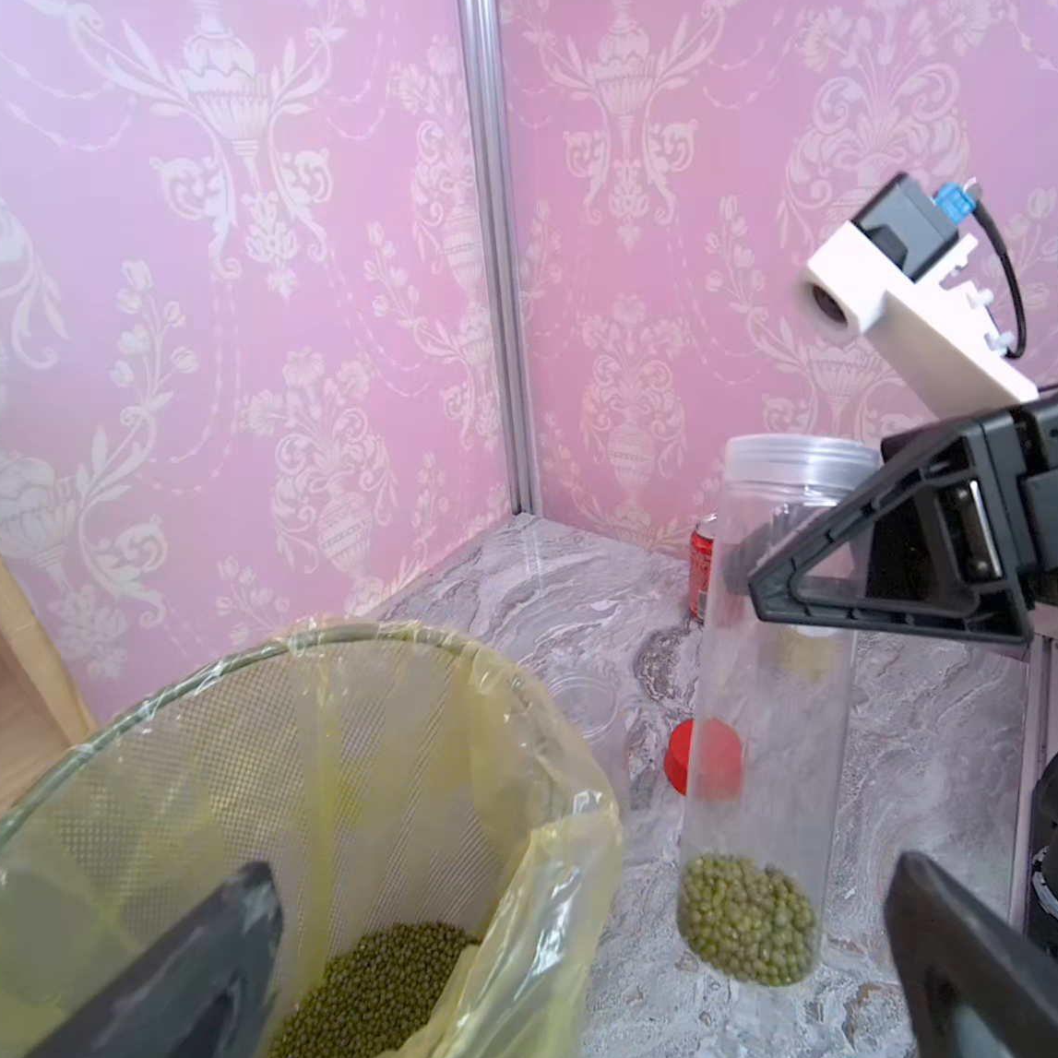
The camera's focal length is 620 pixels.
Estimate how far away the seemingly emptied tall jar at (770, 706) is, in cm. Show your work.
Actual span ~ 19.1 cm
Opposite edges: (737, 977), (804, 437)
Span in the image = sqrt((804 - 737)**2 + (977 - 437)**2) = 544 px
Distance from the camera = focal length * actual span / span in the image = 620 * 19.1 / 544 = 21.8 cm
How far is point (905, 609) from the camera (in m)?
0.197
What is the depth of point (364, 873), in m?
0.412
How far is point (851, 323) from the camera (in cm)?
22.3
